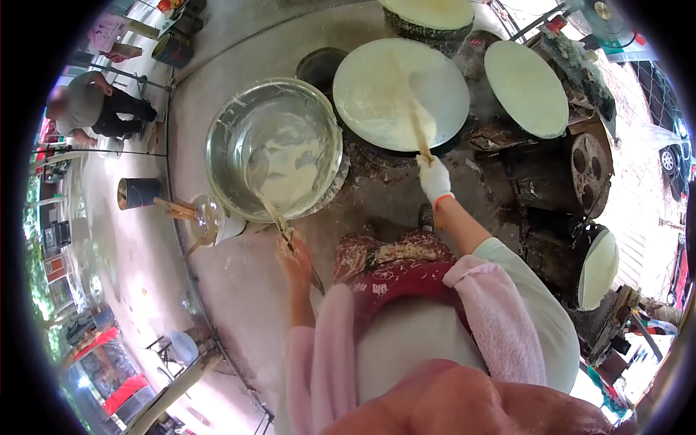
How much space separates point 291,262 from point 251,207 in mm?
457

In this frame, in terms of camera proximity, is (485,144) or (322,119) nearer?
(322,119)

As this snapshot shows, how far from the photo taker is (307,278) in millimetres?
419

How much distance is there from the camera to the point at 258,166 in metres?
0.41

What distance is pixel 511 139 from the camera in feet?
2.31

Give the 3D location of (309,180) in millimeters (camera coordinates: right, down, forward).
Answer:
(-214, -199, 830)

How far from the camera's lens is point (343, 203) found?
4.440ft

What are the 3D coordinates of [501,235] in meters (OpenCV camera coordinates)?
(0.972, 0.025, 1.379)

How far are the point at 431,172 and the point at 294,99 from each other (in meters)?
0.62

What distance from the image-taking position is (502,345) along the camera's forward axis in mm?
154

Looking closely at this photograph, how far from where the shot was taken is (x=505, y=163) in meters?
1.04

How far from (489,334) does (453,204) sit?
325 mm

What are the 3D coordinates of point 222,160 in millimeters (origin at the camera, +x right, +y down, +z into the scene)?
(-556, -276, 710)

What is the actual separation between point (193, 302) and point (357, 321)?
2149 mm

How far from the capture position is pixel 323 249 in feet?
4.65

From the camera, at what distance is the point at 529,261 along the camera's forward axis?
102.7 cm

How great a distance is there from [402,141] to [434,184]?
0.16m

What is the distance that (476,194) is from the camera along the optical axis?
4.394ft

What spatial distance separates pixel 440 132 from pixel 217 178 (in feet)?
2.49
